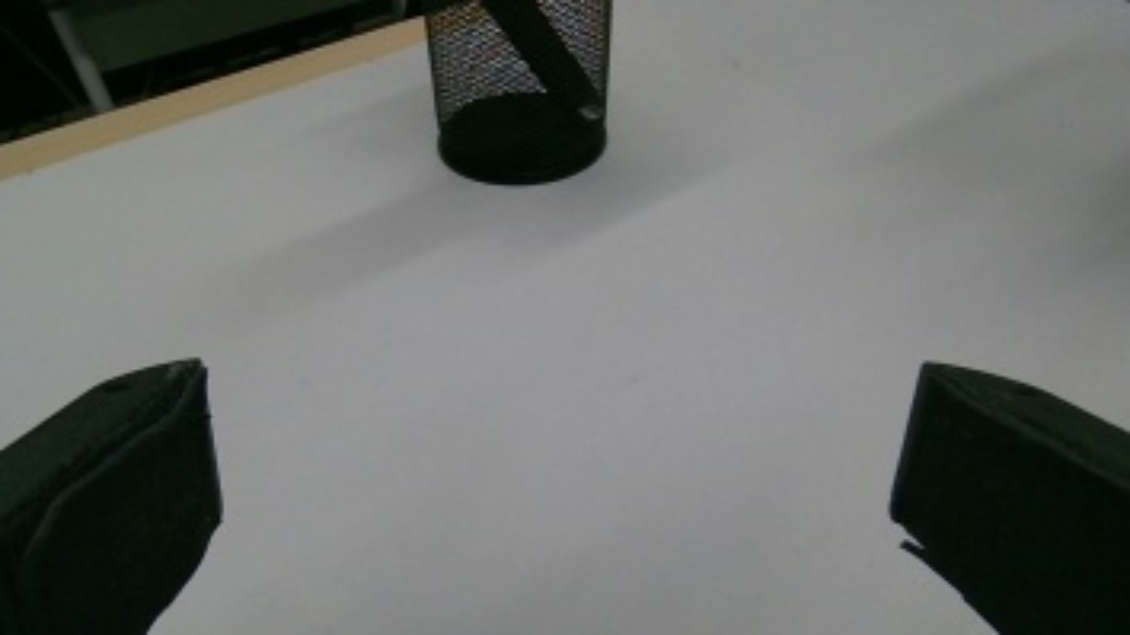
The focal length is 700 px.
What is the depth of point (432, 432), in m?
0.220
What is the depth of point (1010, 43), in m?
0.402
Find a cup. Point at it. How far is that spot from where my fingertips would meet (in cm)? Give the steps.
Where the fingertips would meet: at (569, 395), depth ≈ 11.2 cm
Cup: at (521, 87), depth ≈ 28.8 cm
Ahead = object depth - fingertip depth = 28.8 - 11.2 = 17.6 cm
Right of the fingertips ≈ -0.4 cm
Down from the fingertips ≈ -12.5 cm
Total distance = √(ahead² + right² + down²) = √(17.6² + (-0.4)² + (-12.5)²) = 21.6 cm
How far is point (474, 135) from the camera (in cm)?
30.9
